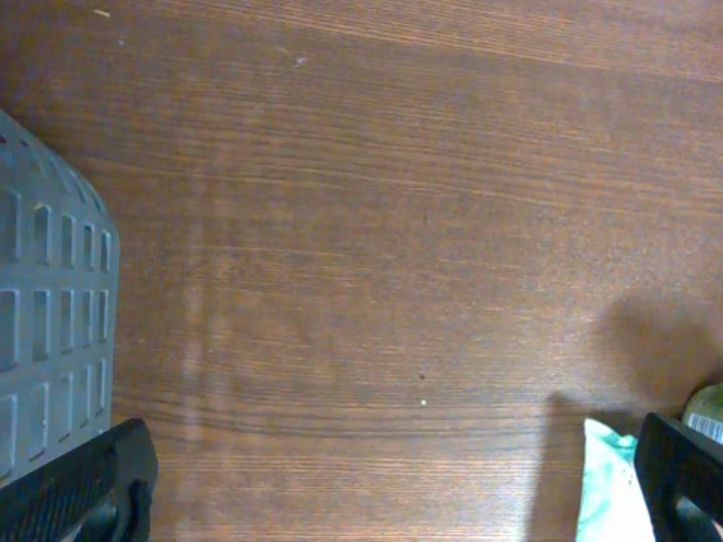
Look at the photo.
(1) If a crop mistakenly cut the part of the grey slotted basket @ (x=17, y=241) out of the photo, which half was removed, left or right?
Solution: left
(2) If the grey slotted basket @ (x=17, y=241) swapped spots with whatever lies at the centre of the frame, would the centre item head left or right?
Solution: left
